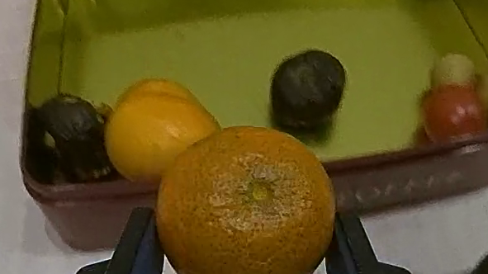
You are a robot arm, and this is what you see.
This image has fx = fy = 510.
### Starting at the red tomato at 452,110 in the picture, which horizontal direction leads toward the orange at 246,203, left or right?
left

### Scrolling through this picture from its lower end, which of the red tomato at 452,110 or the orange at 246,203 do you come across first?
the orange

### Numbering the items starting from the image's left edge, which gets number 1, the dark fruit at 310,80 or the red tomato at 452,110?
the dark fruit

